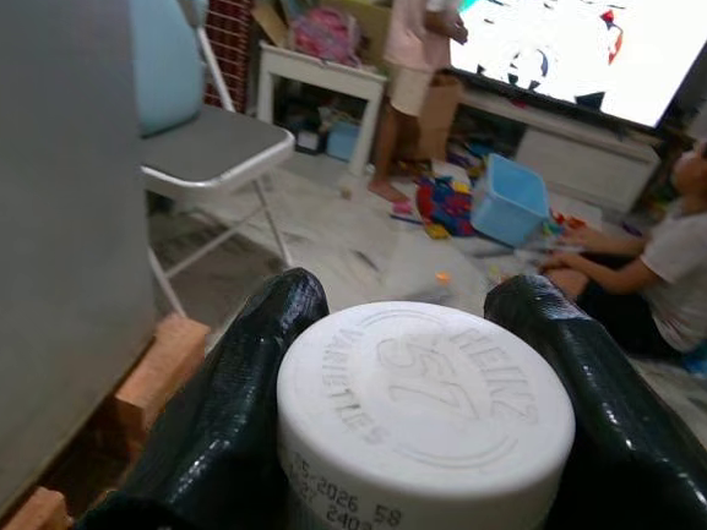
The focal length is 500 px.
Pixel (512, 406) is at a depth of 6.0 cm.
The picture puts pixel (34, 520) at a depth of 60.3 cm.
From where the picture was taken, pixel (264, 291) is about 9.1 cm away.
